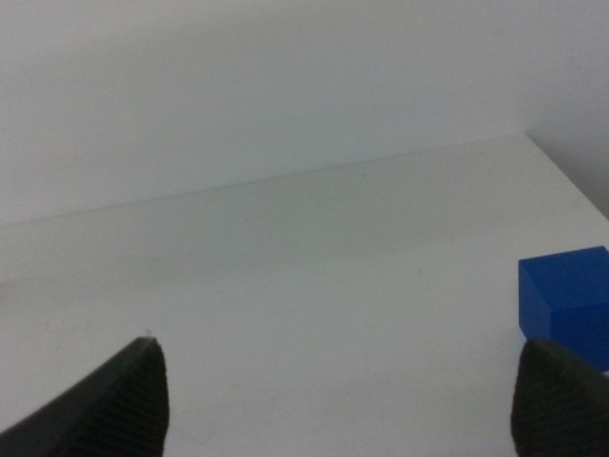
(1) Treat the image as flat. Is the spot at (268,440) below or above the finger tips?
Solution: In the image, the spot at (268,440) is below the finger tips.
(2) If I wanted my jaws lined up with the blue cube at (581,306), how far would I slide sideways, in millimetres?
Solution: 128 millimetres to the right to line up with the blue cube at (581,306).
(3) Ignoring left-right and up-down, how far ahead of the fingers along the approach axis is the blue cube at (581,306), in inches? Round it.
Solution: It's 6 inches.
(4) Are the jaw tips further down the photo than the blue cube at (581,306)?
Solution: Yes.
